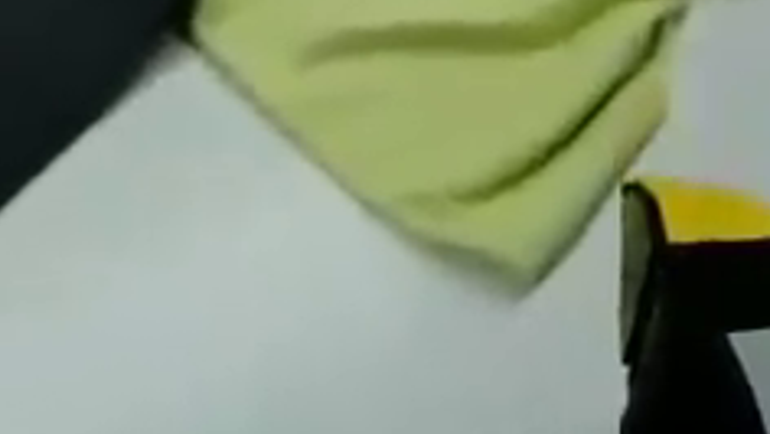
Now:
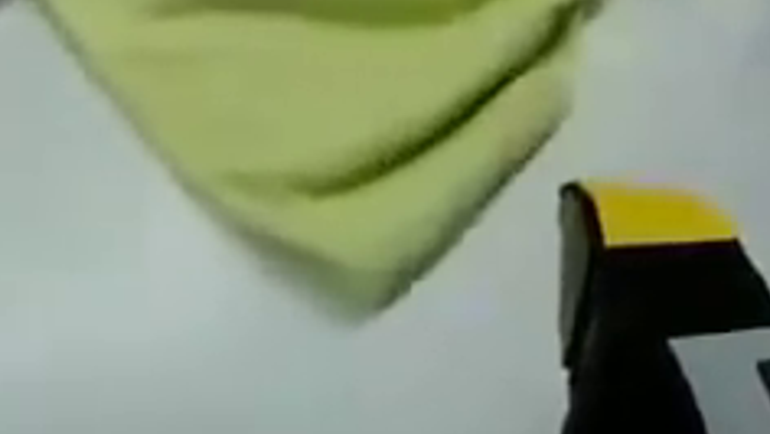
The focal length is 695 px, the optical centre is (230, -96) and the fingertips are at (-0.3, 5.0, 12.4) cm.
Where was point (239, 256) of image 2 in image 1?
[415, 259]
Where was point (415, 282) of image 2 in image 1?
[555, 268]
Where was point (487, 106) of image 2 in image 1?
[599, 115]
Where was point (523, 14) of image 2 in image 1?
[622, 31]
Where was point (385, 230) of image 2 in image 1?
[529, 230]
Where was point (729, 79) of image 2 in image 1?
out of view
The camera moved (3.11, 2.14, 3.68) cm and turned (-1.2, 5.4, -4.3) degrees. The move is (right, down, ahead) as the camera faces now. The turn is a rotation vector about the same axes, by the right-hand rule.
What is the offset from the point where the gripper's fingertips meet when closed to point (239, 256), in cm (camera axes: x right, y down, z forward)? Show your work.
Match in image 1: (415, 259)
Lens distortion: too large to triangulate
Depth ≈ 17.7 cm
Right of the camera ≈ 0.2 cm
Down from the camera ≈ 9.9 cm
From the fingertips = (right, down, depth) - fingertips = (0.2, 9.9, 17.7) - (-0.3, 5.0, 12.4) = (0.5, 4.9, 5.3) cm
Between the fingers? no
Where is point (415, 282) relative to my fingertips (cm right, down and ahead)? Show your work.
Match in image 1: (555, 268)
Lens distortion: too large to triangulate
Depth ≈ 17.2 cm
Right of the camera ≈ 5.3 cm
Down from the camera ≈ 10.8 cm
From the fingertips = (right, down, depth) - fingertips = (5.3, 10.8, 17.2) - (-0.3, 5.0, 12.4) = (5.6, 5.8, 4.8) cm
Between the fingers? no
